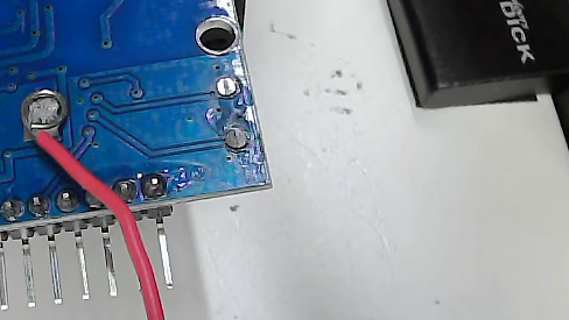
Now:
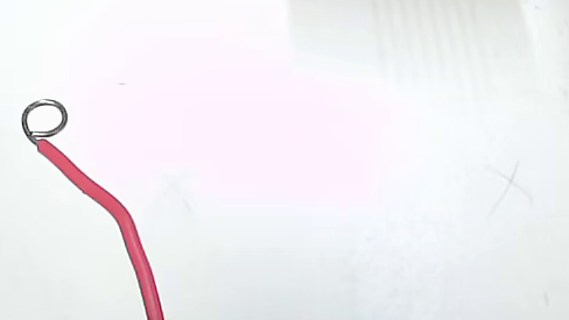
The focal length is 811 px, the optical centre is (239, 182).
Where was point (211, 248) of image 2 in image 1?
out of view
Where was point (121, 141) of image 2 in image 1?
out of view
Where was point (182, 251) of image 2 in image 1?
out of view
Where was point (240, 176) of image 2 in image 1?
out of view
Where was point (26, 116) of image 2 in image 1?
out of view
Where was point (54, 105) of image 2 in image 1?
out of view
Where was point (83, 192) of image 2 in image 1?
out of view
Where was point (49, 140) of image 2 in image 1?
out of view
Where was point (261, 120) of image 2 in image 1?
out of view
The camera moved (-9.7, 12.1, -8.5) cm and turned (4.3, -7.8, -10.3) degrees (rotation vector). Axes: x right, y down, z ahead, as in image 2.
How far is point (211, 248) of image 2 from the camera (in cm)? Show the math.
Same point in image 1: out of view, so can't triangulate
Depth by eye ≈ 25.4 cm
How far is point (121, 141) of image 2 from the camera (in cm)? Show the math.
Same point in image 1: out of view, so can't triangulate
Depth by eye ≈ 27.3 cm
